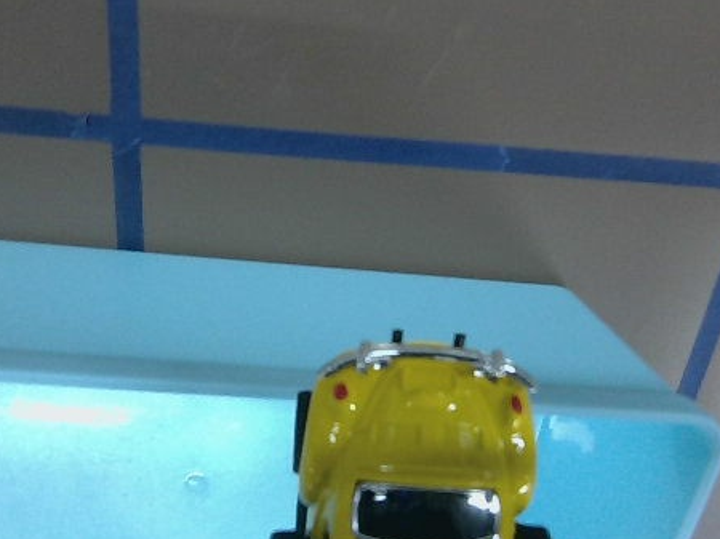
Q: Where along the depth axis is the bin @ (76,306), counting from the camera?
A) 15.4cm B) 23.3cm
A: B
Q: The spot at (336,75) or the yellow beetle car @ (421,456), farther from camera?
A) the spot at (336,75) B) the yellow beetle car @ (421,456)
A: A
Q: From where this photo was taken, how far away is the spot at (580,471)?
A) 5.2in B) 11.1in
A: B
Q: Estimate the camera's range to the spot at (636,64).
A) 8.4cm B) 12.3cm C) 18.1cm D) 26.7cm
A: D
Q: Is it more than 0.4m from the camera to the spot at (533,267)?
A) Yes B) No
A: B
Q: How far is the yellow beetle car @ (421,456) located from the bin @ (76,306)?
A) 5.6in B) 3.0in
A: A
